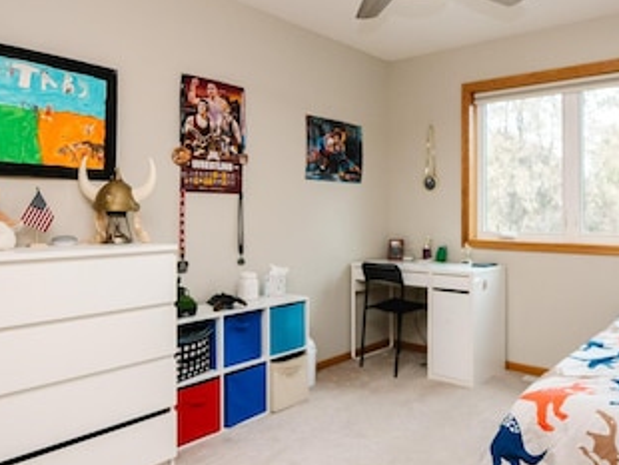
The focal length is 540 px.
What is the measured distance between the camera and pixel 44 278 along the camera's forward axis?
2.32 m

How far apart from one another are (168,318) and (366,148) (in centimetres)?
242

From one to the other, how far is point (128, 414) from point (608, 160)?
327 cm

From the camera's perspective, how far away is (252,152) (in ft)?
12.2

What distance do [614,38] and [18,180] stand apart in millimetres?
3584

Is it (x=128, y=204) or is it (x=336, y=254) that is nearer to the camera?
(x=128, y=204)

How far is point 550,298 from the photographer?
374cm

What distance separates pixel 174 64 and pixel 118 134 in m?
0.55

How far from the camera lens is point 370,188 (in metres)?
4.59

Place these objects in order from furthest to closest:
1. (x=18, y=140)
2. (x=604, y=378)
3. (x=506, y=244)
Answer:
1. (x=506, y=244)
2. (x=18, y=140)
3. (x=604, y=378)

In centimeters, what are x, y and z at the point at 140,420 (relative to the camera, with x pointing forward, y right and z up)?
(263, -72, -83)

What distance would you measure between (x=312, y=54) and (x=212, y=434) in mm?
2654

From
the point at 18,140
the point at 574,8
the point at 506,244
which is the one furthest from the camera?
the point at 506,244

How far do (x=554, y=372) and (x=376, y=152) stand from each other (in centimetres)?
292

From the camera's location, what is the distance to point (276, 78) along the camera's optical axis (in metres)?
3.82

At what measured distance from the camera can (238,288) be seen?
3632mm

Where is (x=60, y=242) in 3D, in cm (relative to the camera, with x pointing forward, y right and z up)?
(266, -109, -3)

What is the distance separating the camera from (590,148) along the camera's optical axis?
11.7ft

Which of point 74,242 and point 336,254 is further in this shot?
point 336,254

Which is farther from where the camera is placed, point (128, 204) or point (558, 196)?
point (558, 196)

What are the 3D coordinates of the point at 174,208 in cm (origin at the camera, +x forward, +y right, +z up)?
(331, -75, 15)

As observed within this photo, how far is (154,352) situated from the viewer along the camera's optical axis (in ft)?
8.77

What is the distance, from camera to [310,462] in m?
2.75
